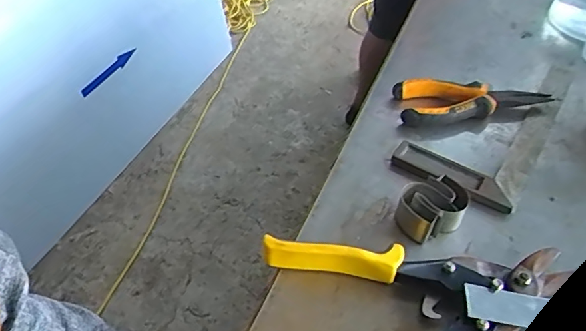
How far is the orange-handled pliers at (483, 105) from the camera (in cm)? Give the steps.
Opposite edges: (394, 99), (555, 99)
Physical size across the line of sight ≈ 16.6 cm
Size in the image = 555 − 394 = 161 px
Focal length ≈ 510 px
Distance = focal length × physical size ÷ size in the image = 510 × 16.6 ÷ 161 = 52.6 cm
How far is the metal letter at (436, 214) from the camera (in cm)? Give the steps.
Opposite edges: (396, 206), (468, 206)
Physical size across the line of sight ≈ 5.9 cm
Size in the image = 468 − 396 = 72 px
Distance = focal length × physical size ÷ size in the image = 510 × 5.9 ÷ 72 = 41.8 cm
